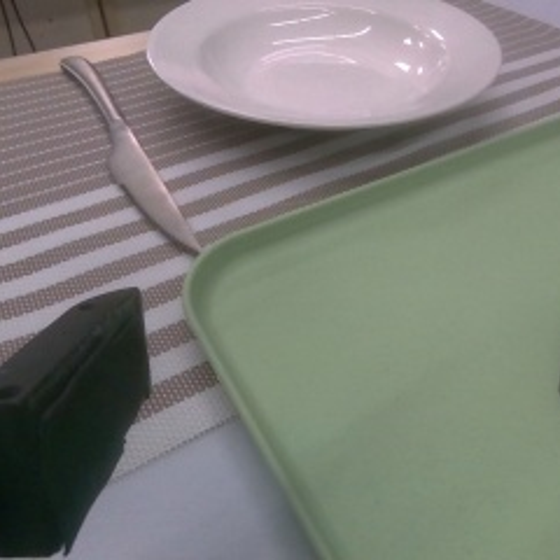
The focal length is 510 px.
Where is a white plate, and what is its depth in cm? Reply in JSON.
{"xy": [292, 64], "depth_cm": 34.4}
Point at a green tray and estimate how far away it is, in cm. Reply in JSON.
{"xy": [379, 309], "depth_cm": 20.1}
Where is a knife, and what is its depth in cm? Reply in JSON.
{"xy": [131, 169], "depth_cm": 26.4}
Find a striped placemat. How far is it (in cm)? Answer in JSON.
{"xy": [59, 243], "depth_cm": 22.8}
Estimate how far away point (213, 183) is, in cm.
26.1
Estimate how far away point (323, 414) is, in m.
0.170
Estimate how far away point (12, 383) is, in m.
0.061
